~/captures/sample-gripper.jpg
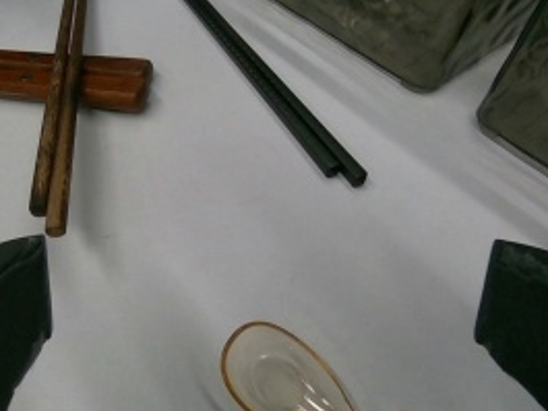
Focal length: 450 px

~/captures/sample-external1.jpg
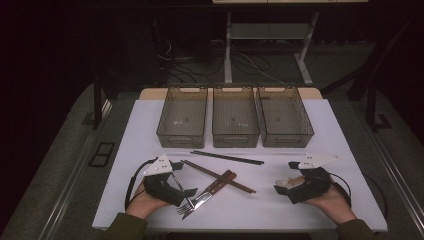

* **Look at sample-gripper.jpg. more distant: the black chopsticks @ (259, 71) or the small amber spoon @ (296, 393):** the black chopsticks
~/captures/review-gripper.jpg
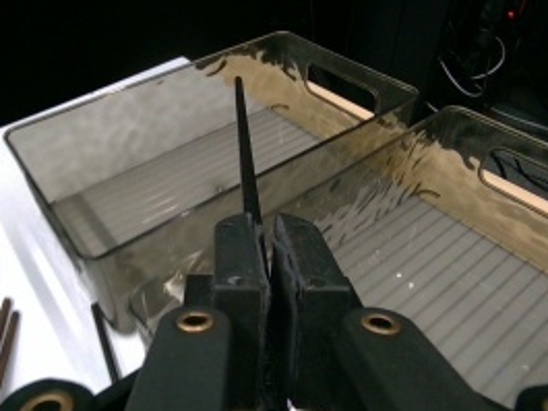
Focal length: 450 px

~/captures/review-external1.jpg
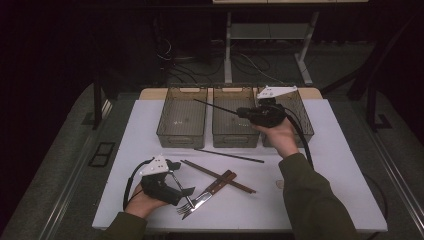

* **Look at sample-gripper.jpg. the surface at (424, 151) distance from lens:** 19.8 centimeters
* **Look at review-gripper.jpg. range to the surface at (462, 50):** 153.1 centimeters
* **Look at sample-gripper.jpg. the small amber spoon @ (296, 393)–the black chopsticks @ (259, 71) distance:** 15.0 centimeters
